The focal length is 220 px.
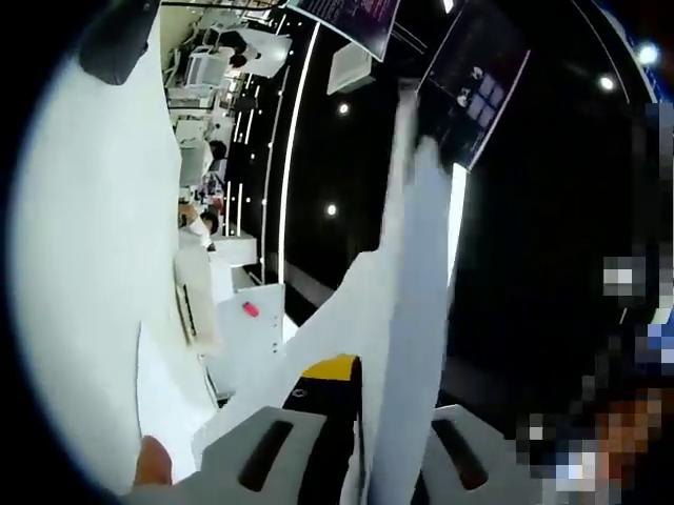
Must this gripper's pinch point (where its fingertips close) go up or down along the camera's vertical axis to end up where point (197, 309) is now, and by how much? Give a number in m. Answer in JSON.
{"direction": "down", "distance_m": 0.172}

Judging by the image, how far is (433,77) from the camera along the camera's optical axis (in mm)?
404

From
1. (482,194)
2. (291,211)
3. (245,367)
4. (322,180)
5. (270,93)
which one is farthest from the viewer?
(270,93)

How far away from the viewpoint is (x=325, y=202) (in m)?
3.447

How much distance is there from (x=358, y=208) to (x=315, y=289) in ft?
5.537

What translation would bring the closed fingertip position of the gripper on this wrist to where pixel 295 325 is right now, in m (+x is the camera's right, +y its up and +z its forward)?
(-1.284, -1.466, 4.270)

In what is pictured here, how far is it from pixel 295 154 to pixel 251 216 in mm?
2678

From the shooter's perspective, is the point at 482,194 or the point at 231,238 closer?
the point at 482,194

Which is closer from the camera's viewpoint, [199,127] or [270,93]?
[199,127]

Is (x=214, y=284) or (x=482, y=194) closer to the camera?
(x=214, y=284)

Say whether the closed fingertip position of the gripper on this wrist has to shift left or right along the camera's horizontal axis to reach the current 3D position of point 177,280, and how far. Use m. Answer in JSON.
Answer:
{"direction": "left", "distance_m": 0.653}

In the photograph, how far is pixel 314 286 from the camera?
385.3 centimetres

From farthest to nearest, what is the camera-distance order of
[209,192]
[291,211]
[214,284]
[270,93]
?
[209,192] > [270,93] > [291,211] > [214,284]

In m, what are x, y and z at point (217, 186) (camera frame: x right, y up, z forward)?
(-4.743, 2.297, 6.246)

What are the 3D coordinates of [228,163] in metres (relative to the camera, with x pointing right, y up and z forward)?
(-1.784, 1.257, 2.523)

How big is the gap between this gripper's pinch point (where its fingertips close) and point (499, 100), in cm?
80.1

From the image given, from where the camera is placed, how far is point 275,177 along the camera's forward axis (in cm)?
462.9

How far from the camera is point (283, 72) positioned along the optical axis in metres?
4.330

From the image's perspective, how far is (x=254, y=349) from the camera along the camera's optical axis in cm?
128.4

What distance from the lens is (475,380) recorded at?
187.9cm

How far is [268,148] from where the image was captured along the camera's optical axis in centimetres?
488.6

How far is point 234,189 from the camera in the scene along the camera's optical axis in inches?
246.66

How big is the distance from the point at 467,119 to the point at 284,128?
489.4 centimetres

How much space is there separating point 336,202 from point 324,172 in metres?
0.607

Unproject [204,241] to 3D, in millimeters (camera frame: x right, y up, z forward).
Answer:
(-1225, 101, 1488)

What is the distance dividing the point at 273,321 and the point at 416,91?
4.662 feet

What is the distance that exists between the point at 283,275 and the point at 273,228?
43.17 inches
